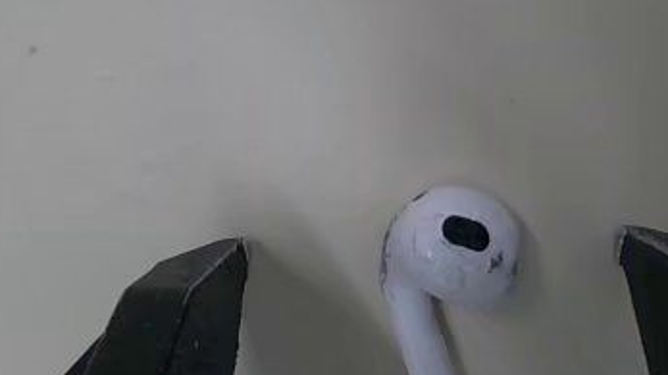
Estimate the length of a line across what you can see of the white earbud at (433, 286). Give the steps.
Real span ≈ 2.4 cm
Opposite edges: (400, 350), (484, 192)
Span in pixels = sqrt((484 - 400)^2 + (350 - 192)^2) = 179 px
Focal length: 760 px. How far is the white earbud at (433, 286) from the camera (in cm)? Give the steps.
Depth = focal length * real span / span in pixels = 760 * 2.4 / 179 = 10.2 cm
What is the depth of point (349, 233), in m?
0.10
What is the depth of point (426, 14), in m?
0.10
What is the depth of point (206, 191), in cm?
10.4
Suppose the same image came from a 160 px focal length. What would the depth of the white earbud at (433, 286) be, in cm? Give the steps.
Depth = focal length * real span / span in pixels = 160 * 2.4 / 179 = 2.1 cm
